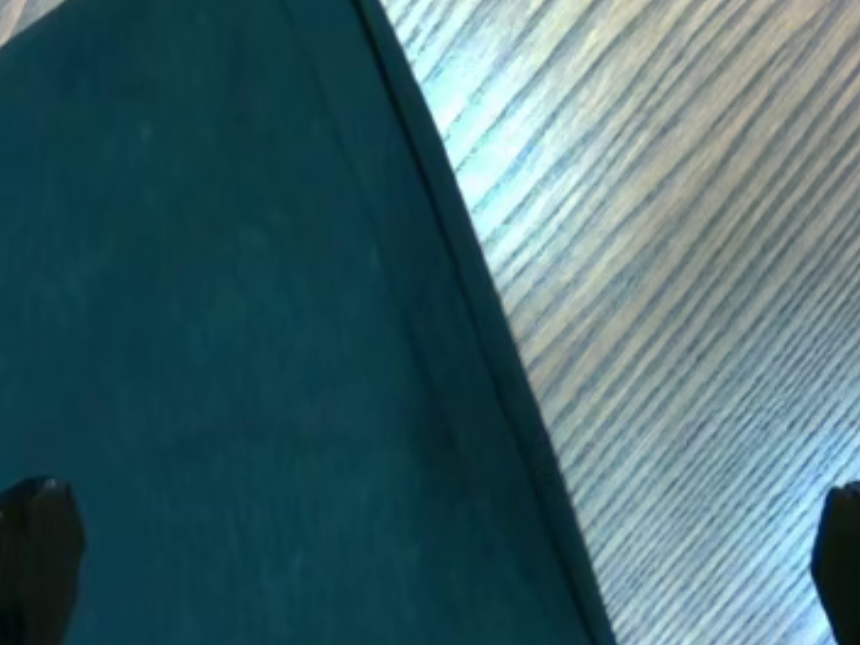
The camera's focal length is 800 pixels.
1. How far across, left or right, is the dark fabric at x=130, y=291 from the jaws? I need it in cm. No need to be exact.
9 cm to the left
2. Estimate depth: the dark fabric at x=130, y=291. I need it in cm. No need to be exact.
About 22 cm
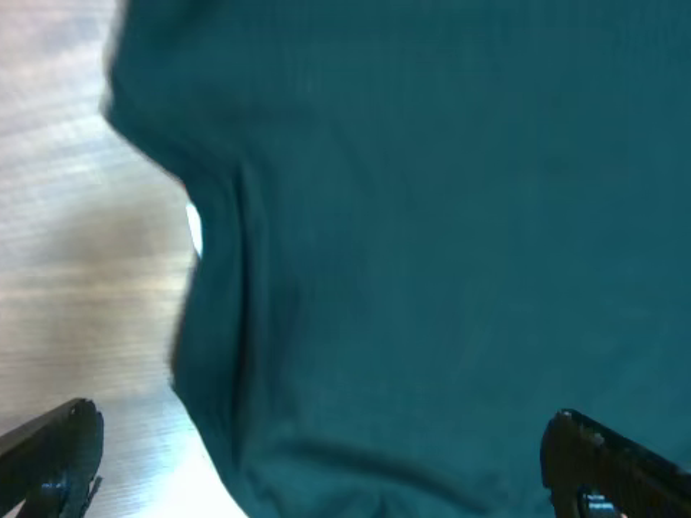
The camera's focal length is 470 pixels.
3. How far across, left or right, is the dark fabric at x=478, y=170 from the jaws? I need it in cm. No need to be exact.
10 cm to the right
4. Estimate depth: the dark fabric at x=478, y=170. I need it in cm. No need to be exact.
About 29 cm
